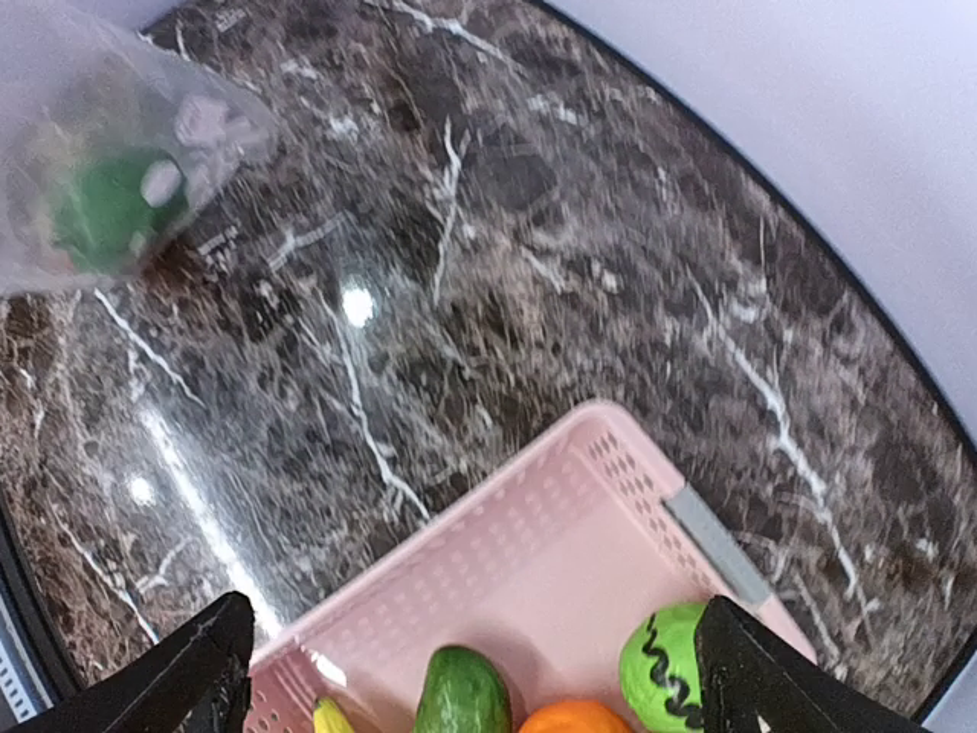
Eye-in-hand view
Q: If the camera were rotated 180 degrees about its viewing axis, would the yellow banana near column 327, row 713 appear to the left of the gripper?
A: no
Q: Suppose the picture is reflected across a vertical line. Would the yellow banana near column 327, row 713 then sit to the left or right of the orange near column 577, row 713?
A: right
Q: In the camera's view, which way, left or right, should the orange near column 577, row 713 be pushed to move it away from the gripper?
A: right
